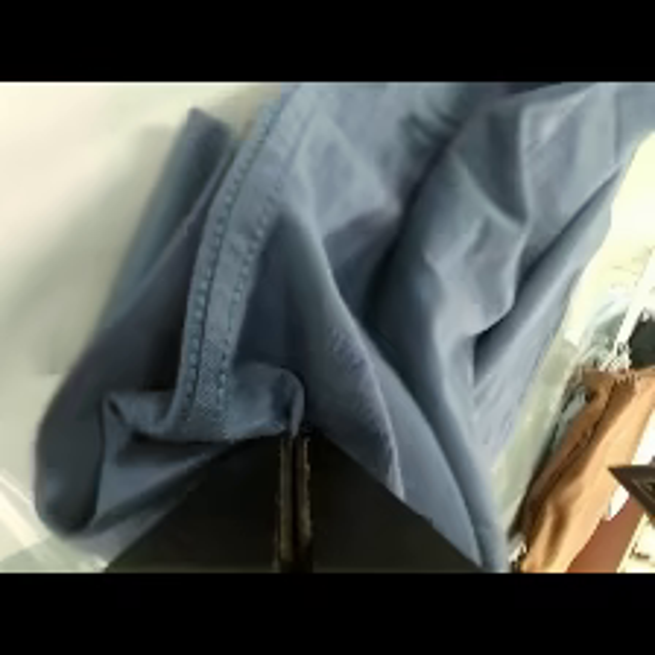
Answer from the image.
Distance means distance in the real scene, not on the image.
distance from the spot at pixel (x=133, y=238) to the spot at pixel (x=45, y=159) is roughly 0.031 m
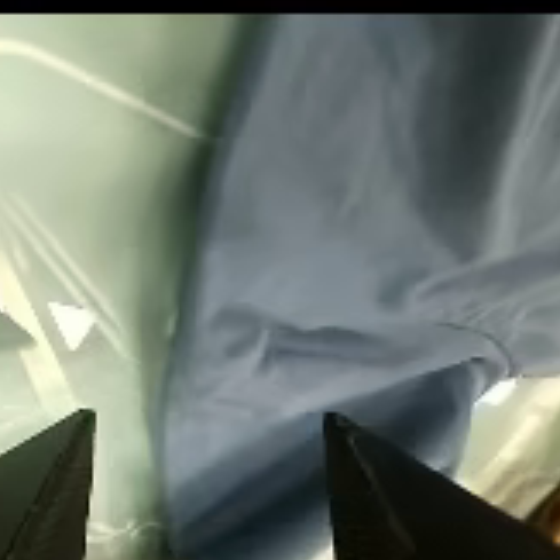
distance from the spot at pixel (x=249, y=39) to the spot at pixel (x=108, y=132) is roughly 0.033 m
